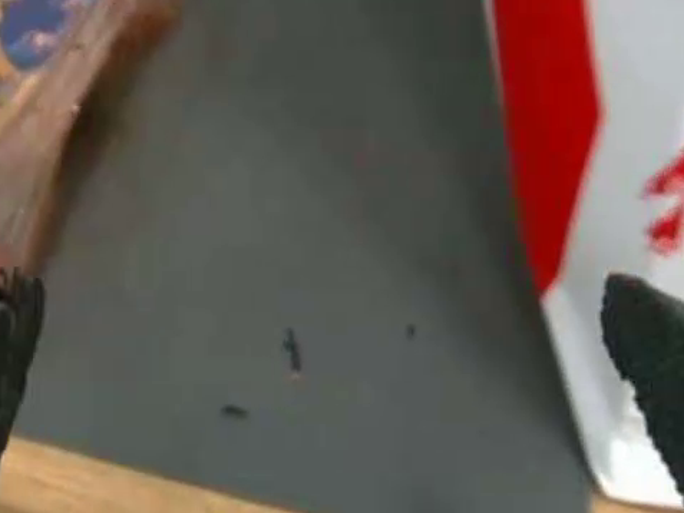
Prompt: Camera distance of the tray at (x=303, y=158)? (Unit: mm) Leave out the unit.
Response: 292

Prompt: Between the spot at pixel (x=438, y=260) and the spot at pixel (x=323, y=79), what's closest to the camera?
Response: spot at pixel (x=438, y=260)

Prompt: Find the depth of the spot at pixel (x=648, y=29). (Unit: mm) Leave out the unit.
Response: 149

